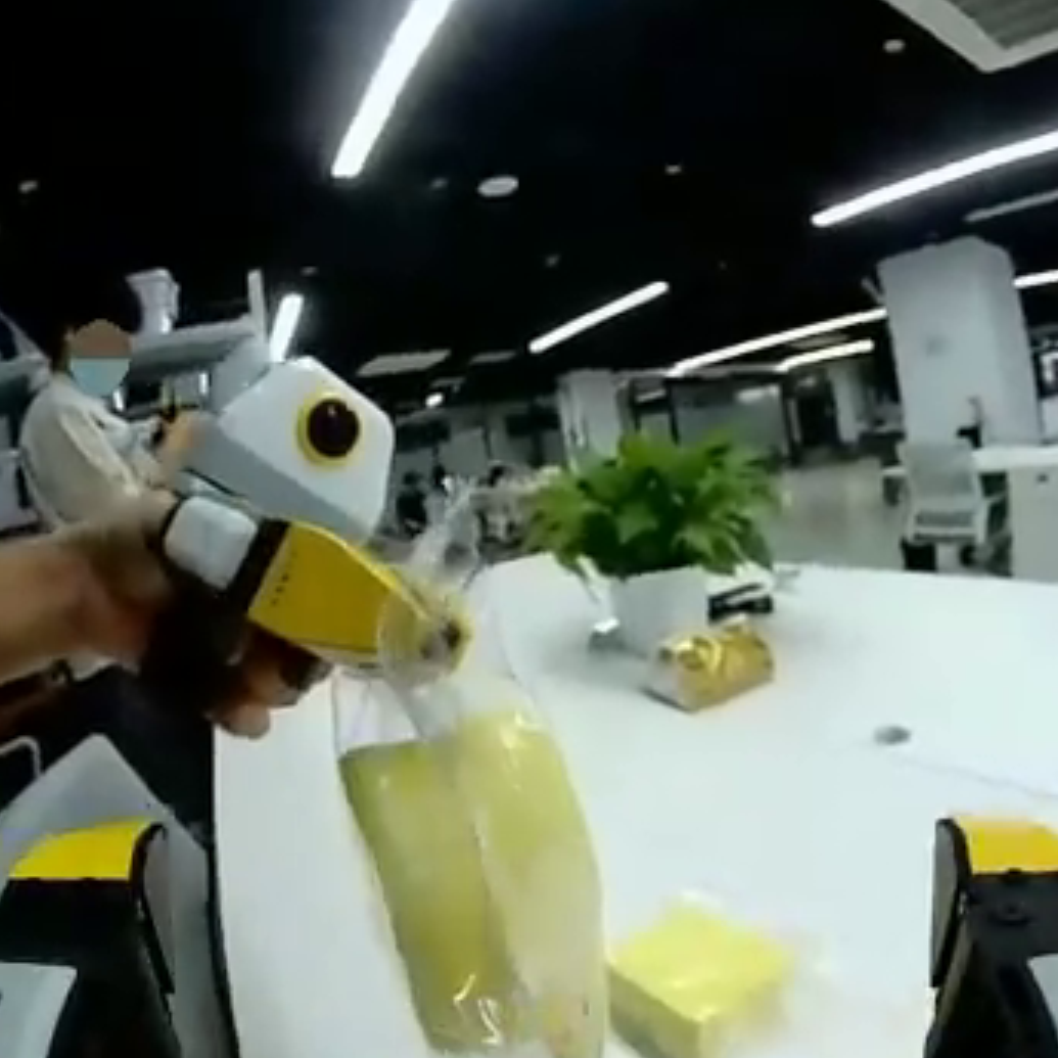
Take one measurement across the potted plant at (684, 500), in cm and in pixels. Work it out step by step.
Real span ~ 26.3 cm
Endpoints: (605, 575), (739, 449)
Apparent span = sqrt((739 - 605)**2 + (575 - 449)**2) = 184 px
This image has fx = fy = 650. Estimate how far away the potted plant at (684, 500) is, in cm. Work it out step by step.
Depth = focal length * real span / apparent span = 650 * 26.3 / 184 = 92.9 cm
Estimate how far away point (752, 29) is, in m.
2.123
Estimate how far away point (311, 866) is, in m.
0.494
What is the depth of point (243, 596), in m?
0.146
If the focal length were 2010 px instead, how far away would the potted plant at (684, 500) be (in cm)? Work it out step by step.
Depth = focal length * real span / apparent span = 2010 * 26.3 / 184 = 287.3 cm
